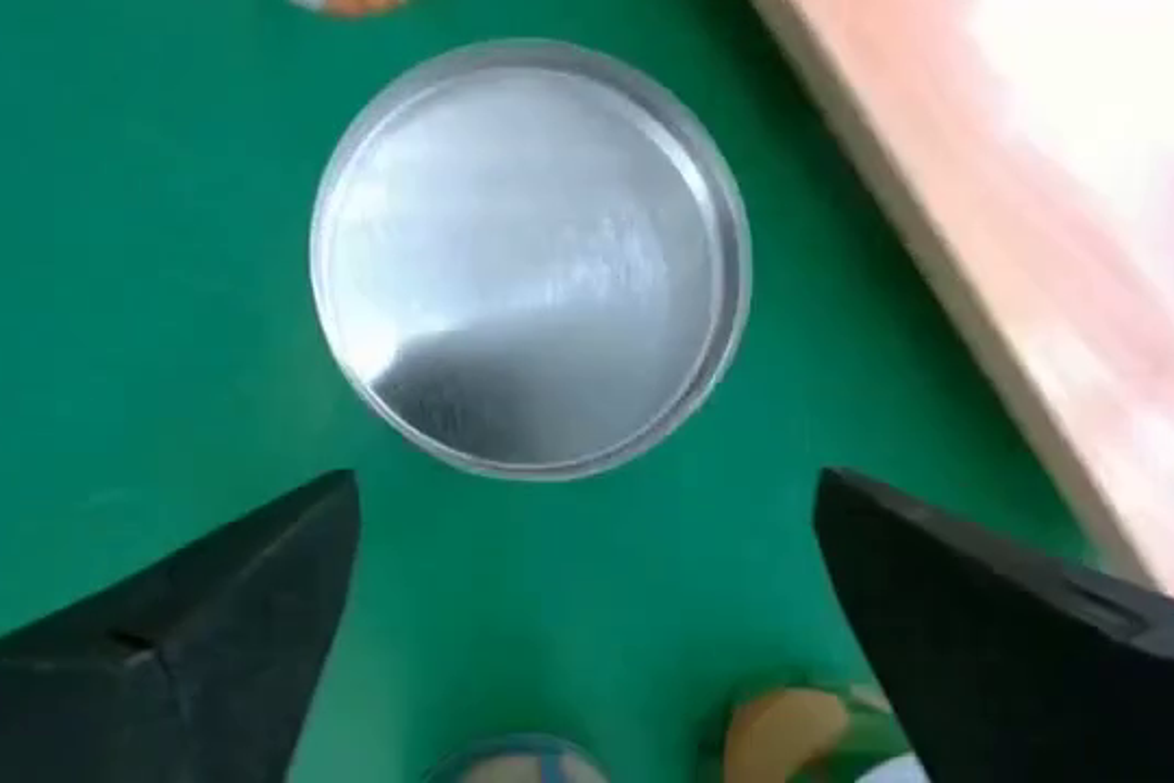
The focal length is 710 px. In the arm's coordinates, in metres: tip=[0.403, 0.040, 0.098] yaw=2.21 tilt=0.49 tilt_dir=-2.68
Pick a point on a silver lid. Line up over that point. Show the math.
Silver lid: at (529, 235)
Spot straight below the gripper: (541, 496)
Gap right in the image ≈ -0.012 m
Gap up in the image ≈ 0.043 m
Image right, in the arm's axes = (cos(yaw), sin(yaw)) = (cos(2.21), sin(2.21)) = (-0.597, 0.803)
Image up, in the arm's axes = (-sin(yaw), cos(yaw)) = (-0.803, -0.597)
Move = gap right × image right + gap up × image up = -0.012 × (-0.597, 0.803) + 0.043 × (-0.803, -0.597) = (-0.027, -0.035) m
New position = tip + move = (0.403, 0.040) + (-0.027, -0.035) = (0.376, 0.005) m
Length of the move = √((-0.027)² + (-0.035)²) = 0.044 m
Lined up before moving (within 0.02 m)? 0.044 ≥ 0.02, so no
